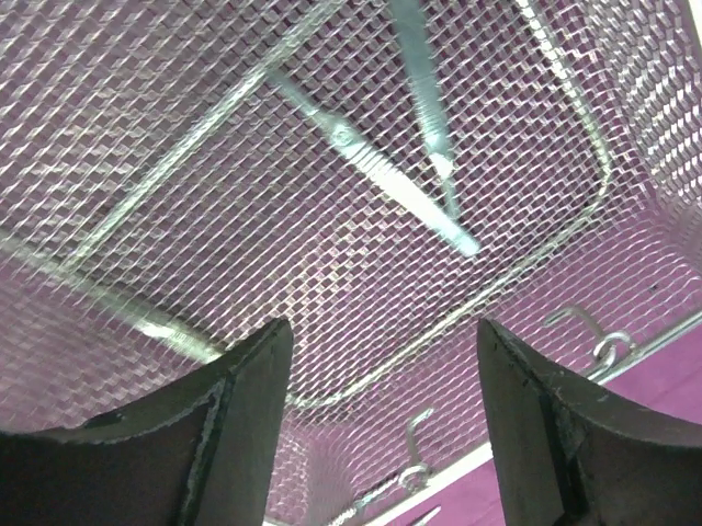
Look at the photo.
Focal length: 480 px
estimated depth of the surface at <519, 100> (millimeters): 194
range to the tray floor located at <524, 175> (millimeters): 213
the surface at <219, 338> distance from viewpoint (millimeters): 242
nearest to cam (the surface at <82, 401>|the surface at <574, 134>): surface at <574, 134>
